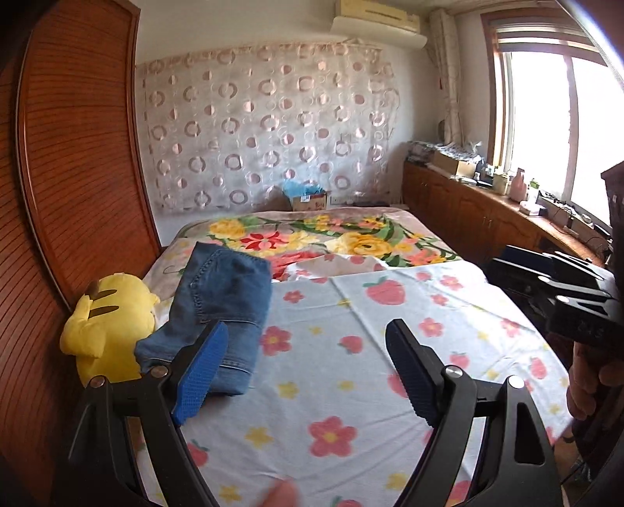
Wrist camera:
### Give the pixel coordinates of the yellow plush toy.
<105, 324>

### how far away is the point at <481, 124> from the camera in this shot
134.1 cm

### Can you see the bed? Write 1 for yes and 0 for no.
1

